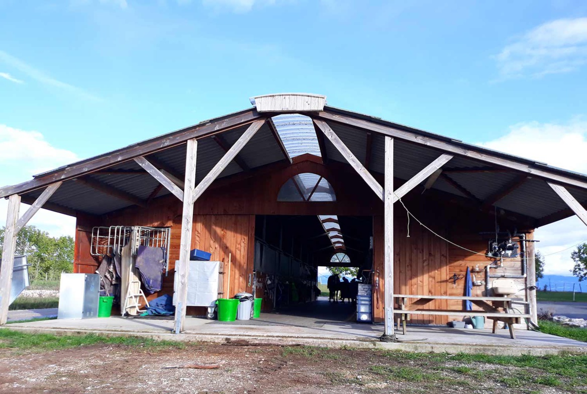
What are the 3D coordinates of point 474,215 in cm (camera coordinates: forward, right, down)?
(1096, 418, 42)

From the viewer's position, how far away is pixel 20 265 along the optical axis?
1018cm

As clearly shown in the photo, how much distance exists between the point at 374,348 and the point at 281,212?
5.26m

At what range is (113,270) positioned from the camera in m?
11.7

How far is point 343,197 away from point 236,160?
2742 millimetres

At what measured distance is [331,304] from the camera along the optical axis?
2217cm

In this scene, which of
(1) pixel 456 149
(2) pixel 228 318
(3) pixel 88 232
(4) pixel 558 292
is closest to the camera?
(1) pixel 456 149

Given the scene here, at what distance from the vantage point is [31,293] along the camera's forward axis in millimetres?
22906

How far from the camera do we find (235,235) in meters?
12.0

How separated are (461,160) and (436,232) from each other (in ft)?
9.03

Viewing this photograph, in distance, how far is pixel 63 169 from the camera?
920 centimetres

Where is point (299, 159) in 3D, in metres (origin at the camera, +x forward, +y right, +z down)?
(12.12, 0.15, -0.97)

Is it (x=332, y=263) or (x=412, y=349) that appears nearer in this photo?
(x=412, y=349)

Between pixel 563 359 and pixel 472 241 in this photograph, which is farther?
pixel 472 241

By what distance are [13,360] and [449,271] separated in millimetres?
8690

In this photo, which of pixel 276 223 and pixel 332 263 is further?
pixel 332 263

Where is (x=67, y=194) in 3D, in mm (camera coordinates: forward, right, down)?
(10461, -5004, -61)

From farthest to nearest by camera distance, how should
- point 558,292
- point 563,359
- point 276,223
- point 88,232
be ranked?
1. point 558,292
2. point 276,223
3. point 88,232
4. point 563,359

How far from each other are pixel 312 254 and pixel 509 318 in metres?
20.3

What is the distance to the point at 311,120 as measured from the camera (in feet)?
31.4

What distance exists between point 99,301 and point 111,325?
204 centimetres

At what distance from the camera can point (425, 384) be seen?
16.7ft

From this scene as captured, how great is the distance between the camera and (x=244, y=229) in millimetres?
11969
